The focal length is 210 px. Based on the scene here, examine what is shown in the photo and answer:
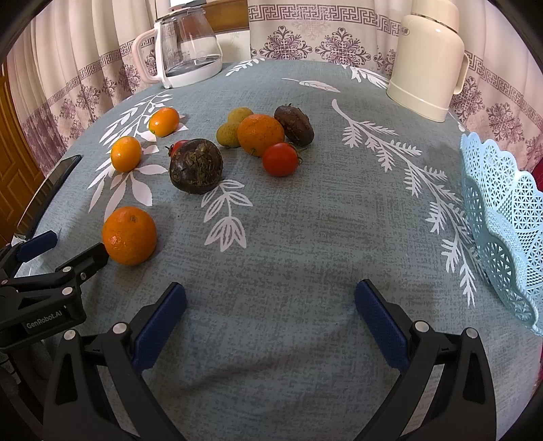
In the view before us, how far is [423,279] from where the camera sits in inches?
4.08

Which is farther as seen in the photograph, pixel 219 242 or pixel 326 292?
pixel 219 242

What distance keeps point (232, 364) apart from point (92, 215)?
0.607 ft

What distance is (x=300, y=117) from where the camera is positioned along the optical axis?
0.162 metres

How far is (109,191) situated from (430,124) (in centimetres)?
43.7

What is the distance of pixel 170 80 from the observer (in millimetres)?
345

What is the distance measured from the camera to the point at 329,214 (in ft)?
0.447

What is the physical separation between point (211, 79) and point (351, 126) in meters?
0.313

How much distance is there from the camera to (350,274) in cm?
11.2

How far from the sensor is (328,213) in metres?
0.137

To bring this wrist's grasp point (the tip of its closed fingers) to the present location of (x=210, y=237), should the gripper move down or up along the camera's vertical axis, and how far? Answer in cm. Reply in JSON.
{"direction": "up", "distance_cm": 2.7}

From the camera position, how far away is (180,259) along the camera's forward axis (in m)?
0.123

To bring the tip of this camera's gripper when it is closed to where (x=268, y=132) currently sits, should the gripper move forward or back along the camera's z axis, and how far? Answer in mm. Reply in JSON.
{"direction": "forward", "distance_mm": 24}

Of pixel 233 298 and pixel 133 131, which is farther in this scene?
pixel 133 131

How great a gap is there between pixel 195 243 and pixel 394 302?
0.419 feet

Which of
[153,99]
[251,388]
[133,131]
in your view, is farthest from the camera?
[153,99]

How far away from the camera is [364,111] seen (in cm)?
22.6

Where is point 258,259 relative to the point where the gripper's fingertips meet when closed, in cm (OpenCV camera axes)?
(-0.8, -1.5, -0.8)

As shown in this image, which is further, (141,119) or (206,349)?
(141,119)

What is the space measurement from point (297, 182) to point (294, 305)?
0.091 metres

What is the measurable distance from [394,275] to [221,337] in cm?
10.5

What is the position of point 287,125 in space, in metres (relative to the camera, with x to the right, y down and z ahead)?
(0.015, -0.083, 0.163)

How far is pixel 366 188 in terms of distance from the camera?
148mm

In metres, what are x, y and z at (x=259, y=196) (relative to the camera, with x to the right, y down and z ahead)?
(-0.007, -0.019, 0.148)

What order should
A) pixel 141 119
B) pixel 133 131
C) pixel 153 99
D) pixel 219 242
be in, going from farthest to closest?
pixel 153 99
pixel 141 119
pixel 133 131
pixel 219 242

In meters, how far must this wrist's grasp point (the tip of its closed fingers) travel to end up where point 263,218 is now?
0.041

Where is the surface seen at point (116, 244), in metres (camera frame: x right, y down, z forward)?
(-0.095, 0.013, 0.103)
